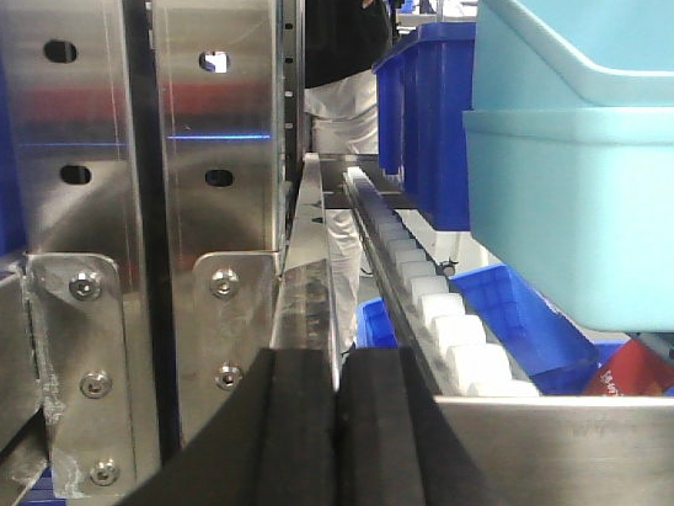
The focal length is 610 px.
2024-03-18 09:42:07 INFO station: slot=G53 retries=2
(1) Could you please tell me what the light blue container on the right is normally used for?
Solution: Holding or storing items
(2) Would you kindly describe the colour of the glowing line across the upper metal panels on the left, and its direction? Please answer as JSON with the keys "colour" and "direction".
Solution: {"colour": "blue", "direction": "horizontal"}
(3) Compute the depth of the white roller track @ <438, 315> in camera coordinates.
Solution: 30.7 cm
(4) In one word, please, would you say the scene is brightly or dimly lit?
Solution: Brightly
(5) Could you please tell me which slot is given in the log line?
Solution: Slot G53
